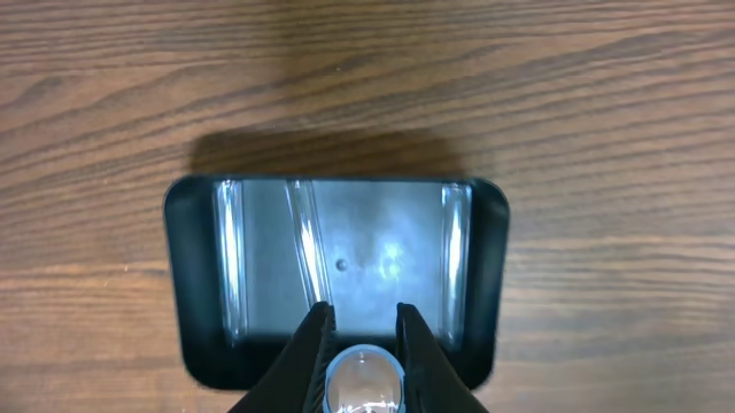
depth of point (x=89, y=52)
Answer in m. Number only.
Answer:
0.221
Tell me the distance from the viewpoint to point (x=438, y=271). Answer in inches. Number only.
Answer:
9.7
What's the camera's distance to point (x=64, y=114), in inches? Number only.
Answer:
9.0
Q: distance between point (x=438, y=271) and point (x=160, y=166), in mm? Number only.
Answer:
189
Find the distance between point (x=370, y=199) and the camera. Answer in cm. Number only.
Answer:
23.5
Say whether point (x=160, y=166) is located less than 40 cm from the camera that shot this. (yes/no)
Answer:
yes
